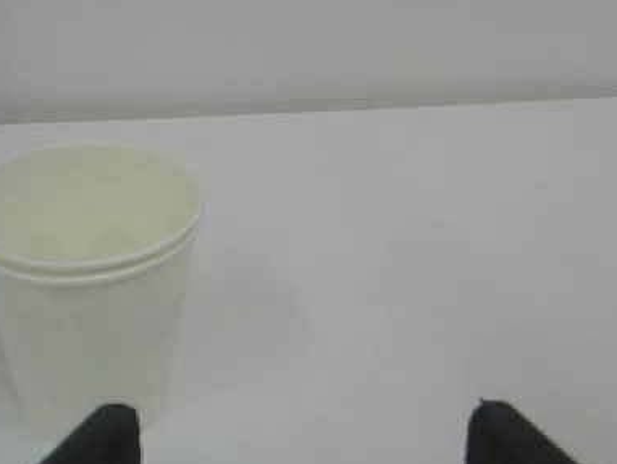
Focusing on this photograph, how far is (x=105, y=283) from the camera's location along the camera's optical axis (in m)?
0.222

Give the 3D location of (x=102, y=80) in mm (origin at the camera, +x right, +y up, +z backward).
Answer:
(-124, 91, -479)

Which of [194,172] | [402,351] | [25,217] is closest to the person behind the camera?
[25,217]

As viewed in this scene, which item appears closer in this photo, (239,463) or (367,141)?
(239,463)

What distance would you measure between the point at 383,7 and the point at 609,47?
0.172 meters

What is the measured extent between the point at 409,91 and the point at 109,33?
0.653 ft

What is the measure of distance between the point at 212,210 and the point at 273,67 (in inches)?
5.62

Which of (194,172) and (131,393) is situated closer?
(131,393)

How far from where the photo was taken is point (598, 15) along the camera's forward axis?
538 mm

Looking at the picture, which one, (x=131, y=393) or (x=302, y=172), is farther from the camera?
(x=302, y=172)

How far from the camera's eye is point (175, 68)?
1.594 feet

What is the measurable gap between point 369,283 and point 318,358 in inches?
2.23

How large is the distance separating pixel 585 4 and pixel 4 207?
41.8 cm

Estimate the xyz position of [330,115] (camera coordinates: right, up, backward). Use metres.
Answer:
(0.014, 0.073, -0.499)

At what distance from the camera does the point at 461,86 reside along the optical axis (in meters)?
0.545

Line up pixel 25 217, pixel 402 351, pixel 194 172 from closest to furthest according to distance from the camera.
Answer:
pixel 25 217, pixel 402 351, pixel 194 172

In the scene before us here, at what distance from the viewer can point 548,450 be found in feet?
0.330

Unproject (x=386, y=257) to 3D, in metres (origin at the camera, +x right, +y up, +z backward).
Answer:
(0.037, -0.012, -0.378)

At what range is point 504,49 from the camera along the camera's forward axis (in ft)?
1.758

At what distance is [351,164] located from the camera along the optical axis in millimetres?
450

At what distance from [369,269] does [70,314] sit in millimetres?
172

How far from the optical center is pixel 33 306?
22.6cm

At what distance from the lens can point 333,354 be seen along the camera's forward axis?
0.319 metres
